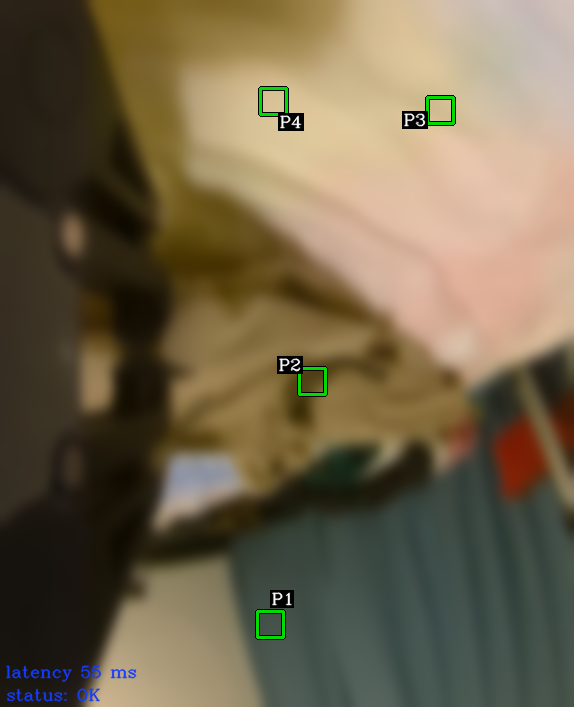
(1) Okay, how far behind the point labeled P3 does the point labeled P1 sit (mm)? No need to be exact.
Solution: 1549 mm
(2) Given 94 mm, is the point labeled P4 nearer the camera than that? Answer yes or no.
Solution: no
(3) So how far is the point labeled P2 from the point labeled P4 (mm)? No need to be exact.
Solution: 198 mm
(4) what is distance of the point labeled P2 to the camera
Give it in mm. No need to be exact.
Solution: 284 mm
